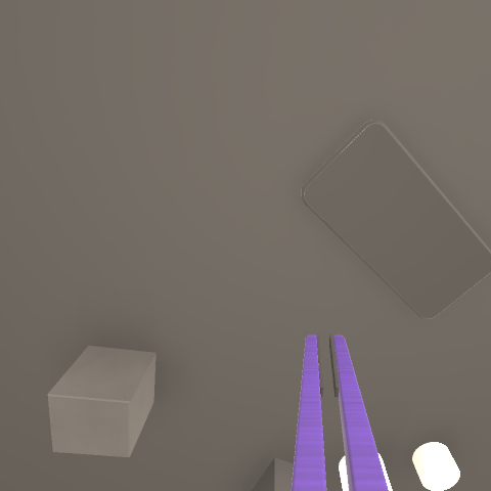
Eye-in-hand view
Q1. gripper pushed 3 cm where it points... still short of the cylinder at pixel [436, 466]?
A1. yes

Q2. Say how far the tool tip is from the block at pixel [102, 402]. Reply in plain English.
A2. Estimated at 15.9 cm.

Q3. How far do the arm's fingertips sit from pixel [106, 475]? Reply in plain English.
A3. Looks like 29.0 cm.

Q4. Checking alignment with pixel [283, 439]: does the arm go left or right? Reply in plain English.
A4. I'm going with left.

